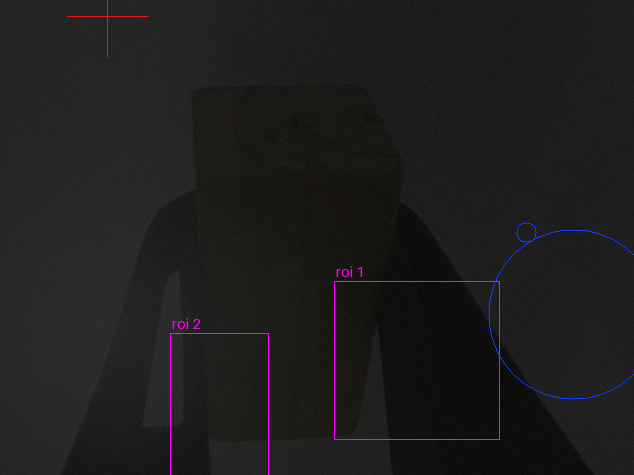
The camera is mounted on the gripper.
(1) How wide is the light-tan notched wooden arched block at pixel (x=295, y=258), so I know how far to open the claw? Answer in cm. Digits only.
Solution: 2.9
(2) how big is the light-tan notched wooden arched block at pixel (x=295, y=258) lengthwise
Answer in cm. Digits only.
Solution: 6.5
